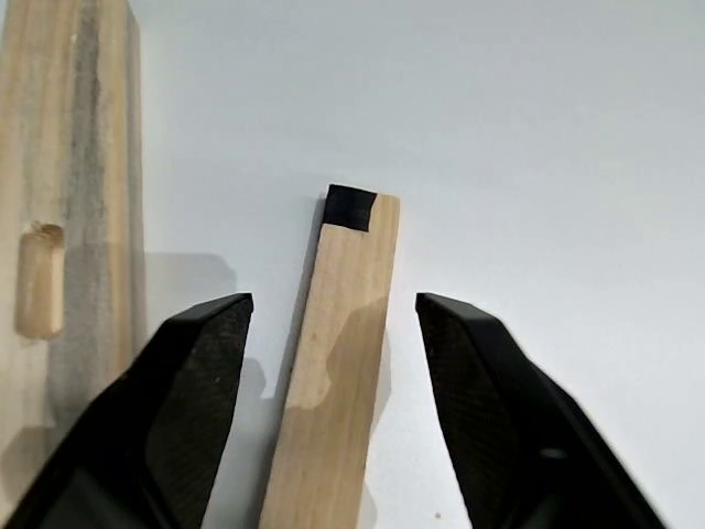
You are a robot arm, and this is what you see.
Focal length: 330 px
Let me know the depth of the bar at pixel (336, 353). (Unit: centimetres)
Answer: 10.5cm.
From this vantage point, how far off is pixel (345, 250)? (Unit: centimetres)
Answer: 11.4cm.
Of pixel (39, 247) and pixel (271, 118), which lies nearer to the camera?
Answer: Pixel (39, 247).
